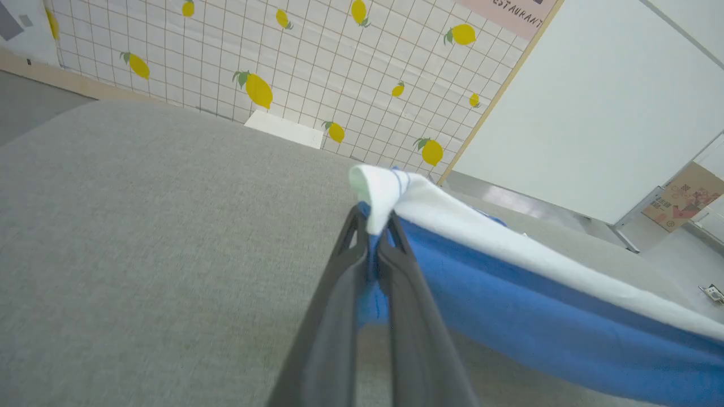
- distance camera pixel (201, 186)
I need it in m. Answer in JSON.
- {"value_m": 0.258}
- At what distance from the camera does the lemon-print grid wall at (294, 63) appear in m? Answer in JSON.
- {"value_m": 0.758}
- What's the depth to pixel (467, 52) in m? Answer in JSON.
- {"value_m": 0.750}
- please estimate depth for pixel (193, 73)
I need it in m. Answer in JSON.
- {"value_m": 0.767}
